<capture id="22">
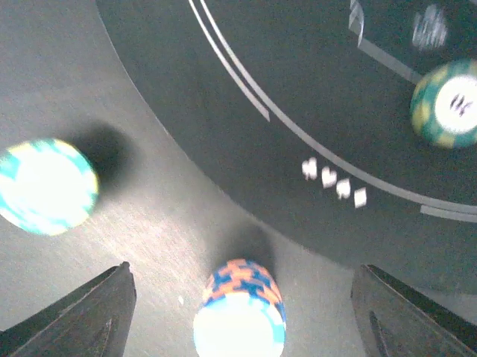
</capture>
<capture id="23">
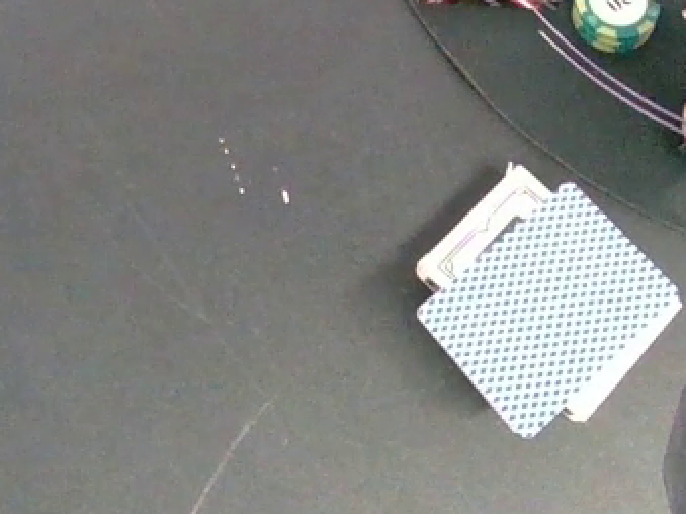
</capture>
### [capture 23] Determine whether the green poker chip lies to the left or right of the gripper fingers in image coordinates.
Right.

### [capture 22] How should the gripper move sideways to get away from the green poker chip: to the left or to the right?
Right.

